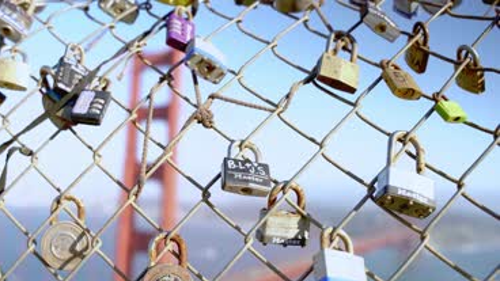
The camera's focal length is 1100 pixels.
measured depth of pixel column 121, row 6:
1201 mm
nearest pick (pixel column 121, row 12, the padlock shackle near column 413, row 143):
the padlock shackle near column 413, row 143
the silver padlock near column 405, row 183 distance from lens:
929 mm
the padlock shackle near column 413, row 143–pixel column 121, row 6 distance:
390 mm
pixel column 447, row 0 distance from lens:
1073 mm
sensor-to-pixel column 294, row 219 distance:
971 mm
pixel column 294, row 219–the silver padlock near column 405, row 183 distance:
104 mm
